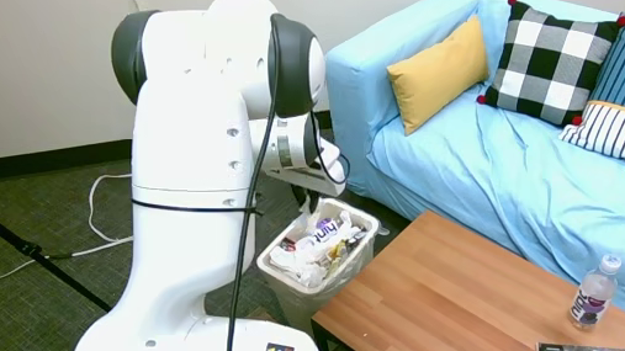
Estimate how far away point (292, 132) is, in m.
0.88
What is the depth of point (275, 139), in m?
0.88
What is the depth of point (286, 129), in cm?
88.0
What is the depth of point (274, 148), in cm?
87.7
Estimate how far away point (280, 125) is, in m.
0.89
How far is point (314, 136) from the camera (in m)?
0.89
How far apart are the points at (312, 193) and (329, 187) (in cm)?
7.1
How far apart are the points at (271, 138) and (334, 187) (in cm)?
21.0
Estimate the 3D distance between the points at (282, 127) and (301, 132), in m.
0.04
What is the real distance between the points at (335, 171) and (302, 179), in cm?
9.0
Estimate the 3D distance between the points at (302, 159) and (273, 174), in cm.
24.0
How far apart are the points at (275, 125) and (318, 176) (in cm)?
19.1
